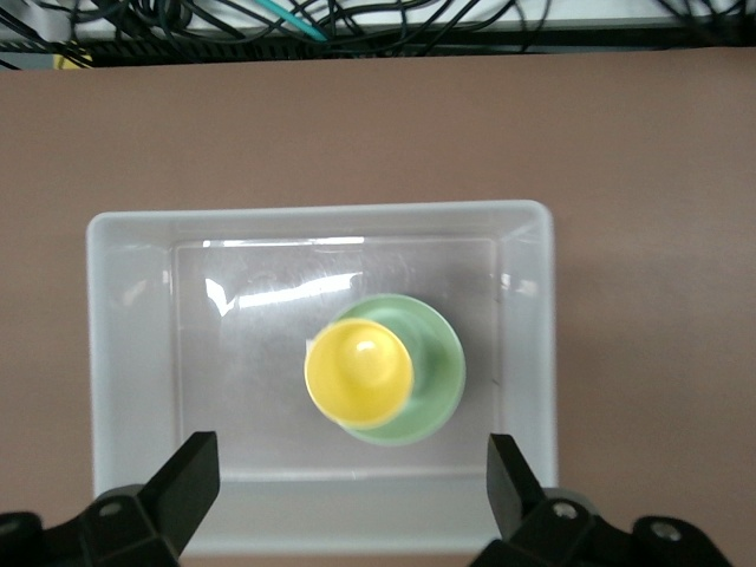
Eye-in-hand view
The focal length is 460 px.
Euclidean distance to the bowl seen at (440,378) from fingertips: 0.217 m
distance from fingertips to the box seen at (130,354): 0.267 m
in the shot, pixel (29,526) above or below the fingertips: below
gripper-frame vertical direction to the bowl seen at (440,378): down
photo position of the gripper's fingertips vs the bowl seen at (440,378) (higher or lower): lower
